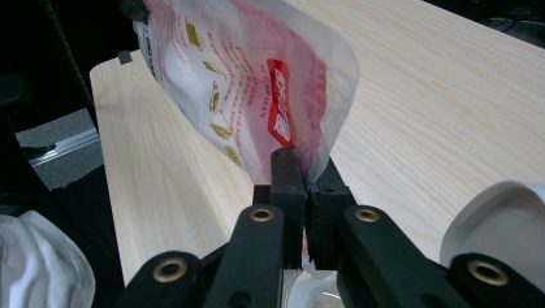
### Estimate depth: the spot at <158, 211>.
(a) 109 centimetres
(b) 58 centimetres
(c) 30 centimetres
(c)

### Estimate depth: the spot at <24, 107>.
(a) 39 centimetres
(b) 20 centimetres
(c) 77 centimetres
(a)

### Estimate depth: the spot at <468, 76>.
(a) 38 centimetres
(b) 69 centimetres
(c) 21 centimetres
(a)

